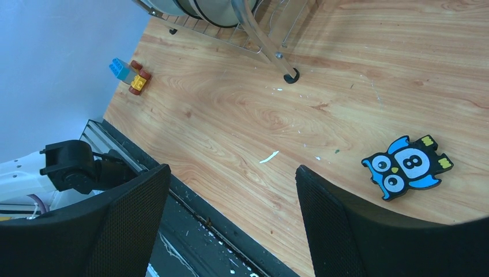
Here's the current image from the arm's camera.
fingertips—the black strip at (241, 245) distance? Answer in inches.
Answer:
about 9 inches
Question for the scene: gripper goes 5 inches ahead in its facing direction — is the blue owl block at (405, 167) still beyond it?
Answer:
nope
What is the lateral distance, with direction, from the gripper tips to the blue owl block at (405, 167)? Answer in inches.
Answer:
7 inches to the right
